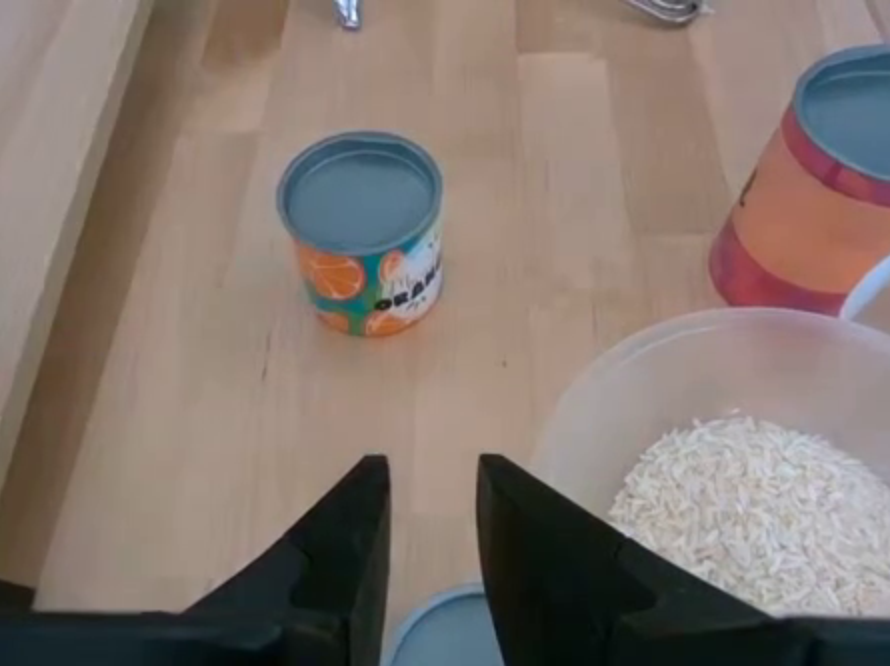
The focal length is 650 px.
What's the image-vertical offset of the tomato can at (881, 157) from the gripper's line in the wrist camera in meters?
0.048 m up
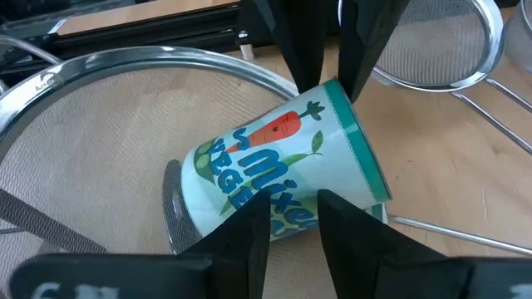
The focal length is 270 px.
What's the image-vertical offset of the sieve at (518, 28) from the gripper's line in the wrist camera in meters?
0.073 m up
